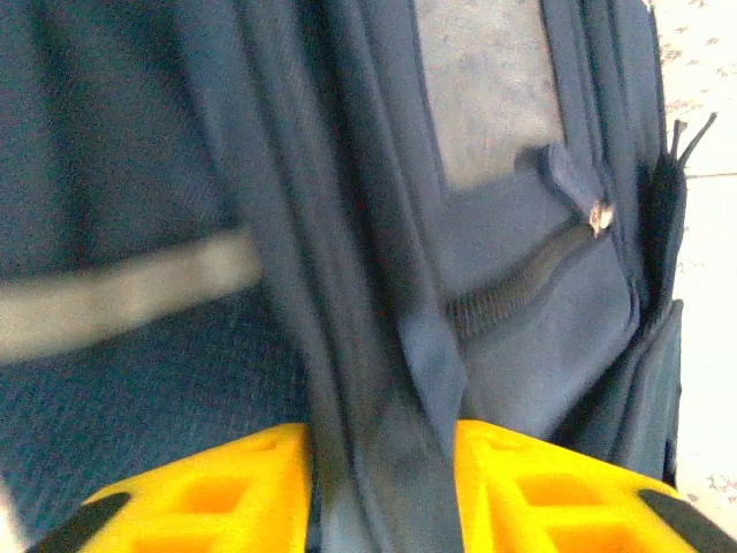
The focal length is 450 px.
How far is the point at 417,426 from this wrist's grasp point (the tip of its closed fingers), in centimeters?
2.0

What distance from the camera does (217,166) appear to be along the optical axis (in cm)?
9.7

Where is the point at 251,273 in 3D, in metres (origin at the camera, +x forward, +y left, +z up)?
(0.100, 0.027, 0.001)

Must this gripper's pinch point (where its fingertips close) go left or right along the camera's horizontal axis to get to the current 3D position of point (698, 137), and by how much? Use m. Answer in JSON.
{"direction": "right", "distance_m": 0.400}

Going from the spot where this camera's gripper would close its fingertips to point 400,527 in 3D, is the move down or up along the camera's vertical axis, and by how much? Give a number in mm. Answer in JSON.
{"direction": "down", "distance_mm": 23}

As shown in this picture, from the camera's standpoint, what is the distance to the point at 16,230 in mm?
88

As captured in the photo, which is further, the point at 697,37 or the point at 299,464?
the point at 697,37

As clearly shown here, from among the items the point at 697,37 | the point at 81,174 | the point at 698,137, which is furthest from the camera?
the point at 698,137

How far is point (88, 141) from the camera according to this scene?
0.313 ft

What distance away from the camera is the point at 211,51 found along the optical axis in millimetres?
93

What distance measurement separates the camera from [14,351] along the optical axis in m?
0.086

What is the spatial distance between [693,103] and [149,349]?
592mm

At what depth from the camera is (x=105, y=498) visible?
2.47 inches

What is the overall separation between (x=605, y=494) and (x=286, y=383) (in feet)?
0.211

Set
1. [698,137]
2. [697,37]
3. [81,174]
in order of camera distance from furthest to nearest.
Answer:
[698,137] > [697,37] > [81,174]

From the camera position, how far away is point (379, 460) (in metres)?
0.102

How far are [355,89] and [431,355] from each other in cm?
6.9

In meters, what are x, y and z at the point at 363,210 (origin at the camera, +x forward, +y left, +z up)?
(0.114, 0.003, 0.017)

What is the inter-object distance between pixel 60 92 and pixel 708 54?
0.514 m

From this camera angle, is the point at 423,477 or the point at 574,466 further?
the point at 423,477

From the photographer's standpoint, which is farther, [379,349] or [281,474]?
[379,349]

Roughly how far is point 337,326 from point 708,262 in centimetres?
72.8

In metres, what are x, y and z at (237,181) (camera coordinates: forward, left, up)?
(0.096, 0.029, 0.020)

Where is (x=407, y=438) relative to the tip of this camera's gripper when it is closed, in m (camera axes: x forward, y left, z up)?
(0.015, -0.007, -0.004)

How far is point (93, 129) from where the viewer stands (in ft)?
0.315

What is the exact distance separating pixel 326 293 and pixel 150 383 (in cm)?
4.2

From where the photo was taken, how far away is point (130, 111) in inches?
3.85
